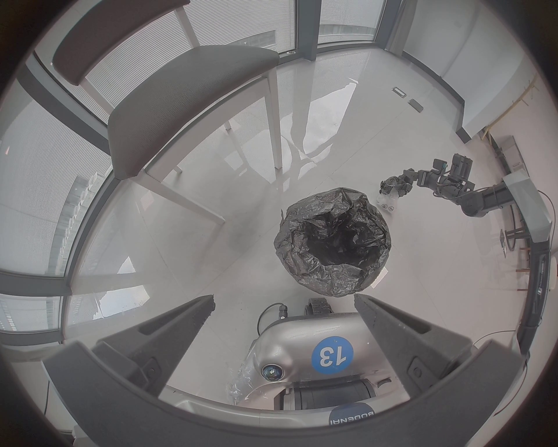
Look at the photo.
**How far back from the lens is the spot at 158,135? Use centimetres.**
Roughly 16.6 cm

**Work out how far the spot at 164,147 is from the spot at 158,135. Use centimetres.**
Roughly 3.9 cm

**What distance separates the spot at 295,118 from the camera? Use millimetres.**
Roughly 676 mm

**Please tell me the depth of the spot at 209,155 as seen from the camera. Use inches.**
Roughly 25.7 in

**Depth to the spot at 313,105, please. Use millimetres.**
Roughly 692 mm

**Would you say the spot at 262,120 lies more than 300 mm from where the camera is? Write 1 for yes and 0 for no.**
1

